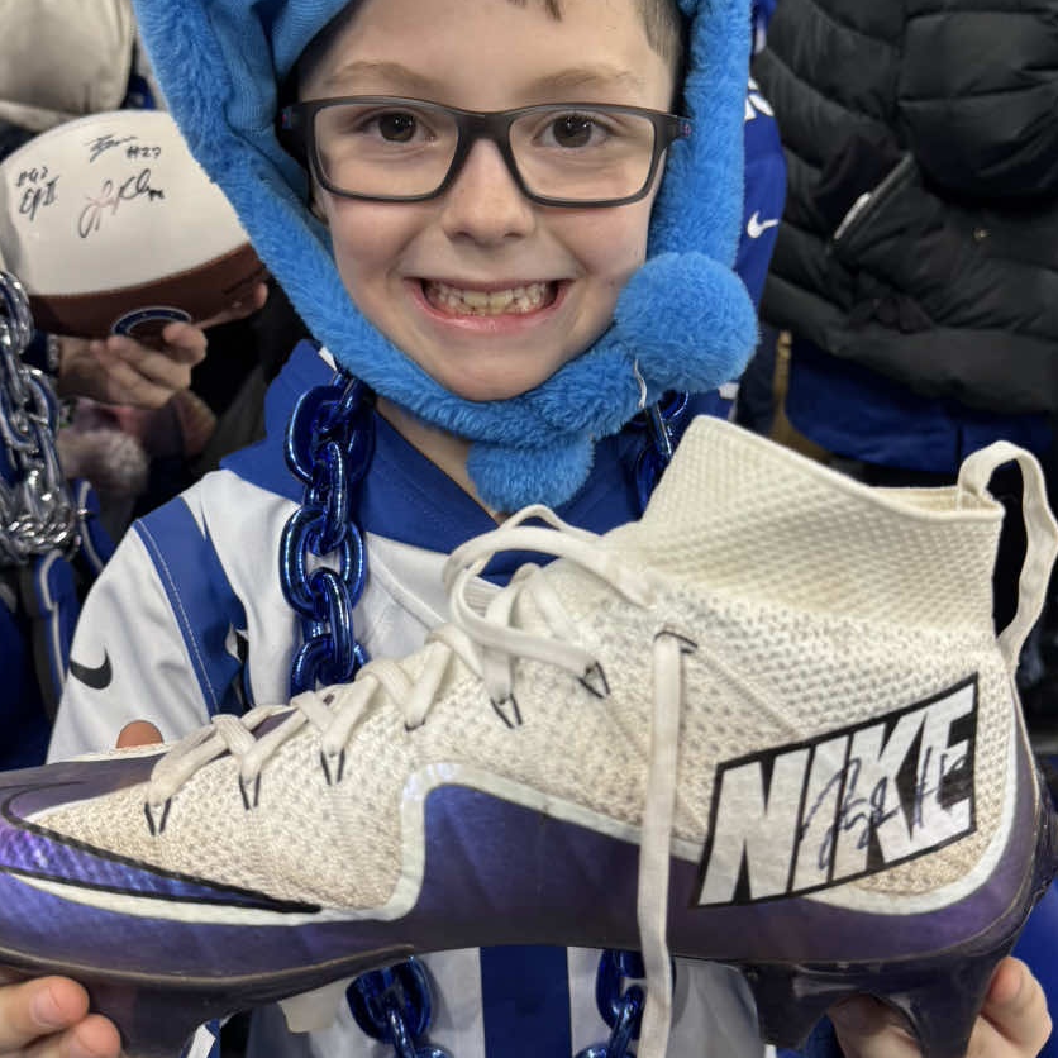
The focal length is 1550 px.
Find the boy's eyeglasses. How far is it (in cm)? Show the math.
Pixel: (448, 134)
Edge pixels: (280, 130), (689, 134)
Apparent size = √((689 - 280)² + (134 - 130)²) = 409 px
Actual size ≈ 12.9 cm
Distance from the camera = focal length × actual size / apparent size = 1550 × 12.9 / 409 = 48.9 cm
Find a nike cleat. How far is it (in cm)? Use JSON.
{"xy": [571, 781], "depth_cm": 43.9}
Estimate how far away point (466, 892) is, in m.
0.451
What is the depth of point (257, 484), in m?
0.536
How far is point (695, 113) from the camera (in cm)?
52.8
